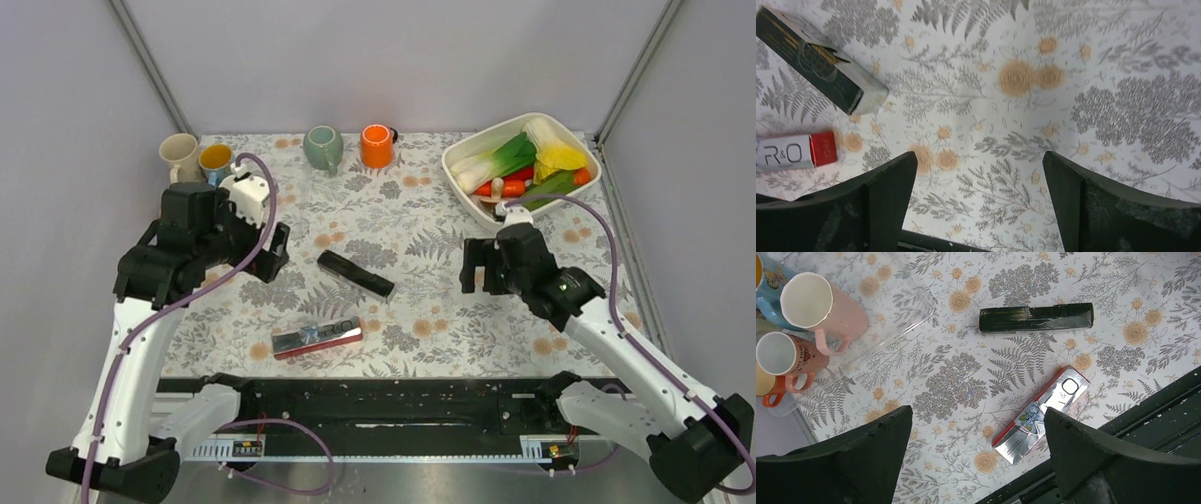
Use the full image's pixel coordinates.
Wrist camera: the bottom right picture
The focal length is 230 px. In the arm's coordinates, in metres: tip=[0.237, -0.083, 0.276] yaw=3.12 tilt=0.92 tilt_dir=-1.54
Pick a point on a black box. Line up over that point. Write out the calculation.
Black box: at (1034, 318)
Where the gripper would land: (987, 396)
Offset right in the picture ~ 0.079 m
Offset up in the picture ~ 0.131 m
Picture right, in the arm's axes = (cos(yaw), sin(yaw)) = (cos(3.12), sin(3.12)) = (-1.000, 0.022)
Picture up, in the arm's axes = (-sin(yaw), cos(yaw)) = (-0.022, -1.000)
Move = offset right * picture right + offset up * picture up = 0.079 * (-1.000, 0.022) + 0.131 * (-0.022, -1.000) = (-0.082, -0.129) m
New position = tip + move = (0.237, -0.083) + (-0.082, -0.129) = (0.155, -0.212) m
Distance to move = sqrt((-0.082)**2 + (-0.129)**2) = 0.153 m
Lined up before the move (within 0.02 m)? 0.153 >= 0.02, so no
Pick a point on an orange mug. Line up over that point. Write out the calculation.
Orange mug: at (766, 389)
Where the gripper would land: (987, 396)
Offset right in the picture ~ -0.383 m
Offset up in the picture ~ 0.012 m
Picture right, in the arm's axes = (cos(yaw), sin(yaw)) = (cos(3.12), sin(3.12)) = (-1.000, 0.022)
Picture up, in the arm's axes = (-sin(yaw), cos(yaw)) = (-0.022, -1.000)
Move = offset right * picture right + offset up * picture up = -0.383 * (-1.000, 0.022) + 0.012 * (-0.022, -1.000) = (0.383, -0.020) m
New position = tip + move = (0.237, -0.083) + (0.383, -0.020) = (0.620, -0.103) m
Distance to move = sqrt(0.383**2 + (-0.020)**2) = 0.384 m
Lined up before the move (within 0.02 m)? 0.384 >= 0.02, so no
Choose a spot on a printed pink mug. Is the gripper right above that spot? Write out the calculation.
Printed pink mug: at (787, 355)
Where the gripper would land: (987, 396)
Offset right in the picture ~ -0.333 m
Offset up in the picture ~ 0.070 m
Picture right, in the arm's axes = (cos(yaw), sin(yaw)) = (cos(3.12), sin(3.12)) = (-1.000, 0.022)
Picture up, in the arm's axes = (-sin(yaw), cos(yaw)) = (-0.022, -1.000)
Move = offset right * picture right + offset up * picture up = -0.333 * (-1.000, 0.022) + 0.070 * (-0.022, -1.000) = (0.331, -0.077) m
New position = tip + move = (0.237, -0.083) + (0.331, -0.077) = (0.568, -0.160) m
Distance to move = sqrt(0.331**2 + (-0.077)**2) = 0.340 m
Lined up (within 0.02 m)? 0.340 >= 0.02, so no
